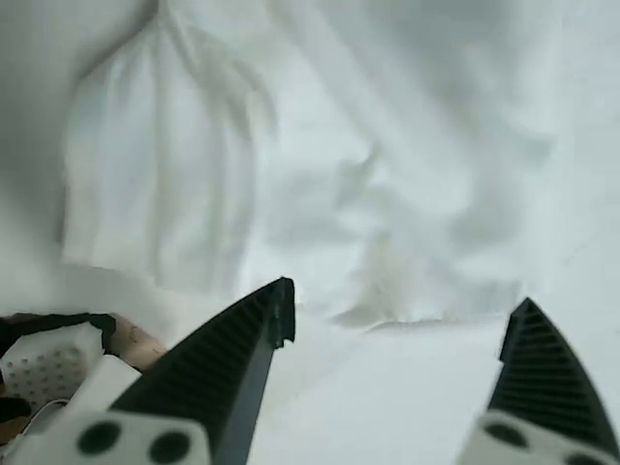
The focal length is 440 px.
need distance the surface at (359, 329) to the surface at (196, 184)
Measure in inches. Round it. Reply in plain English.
As the crow flies, the surface at (359, 329) to the surface at (196, 184) is 4 in.
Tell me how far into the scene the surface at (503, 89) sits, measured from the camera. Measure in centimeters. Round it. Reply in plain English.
Measured from the camera, the surface at (503, 89) is 16 cm away.
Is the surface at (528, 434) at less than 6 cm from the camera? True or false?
false
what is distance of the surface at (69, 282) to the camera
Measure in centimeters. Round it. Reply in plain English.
From the lens, the surface at (69, 282) is about 22 cm away.
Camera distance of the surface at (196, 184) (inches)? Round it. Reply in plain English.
Looking through the camera, the surface at (196, 184) is about 7 in away.
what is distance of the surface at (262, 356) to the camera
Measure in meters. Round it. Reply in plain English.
The camera is separated from the surface at (262, 356) by 0.11 m.
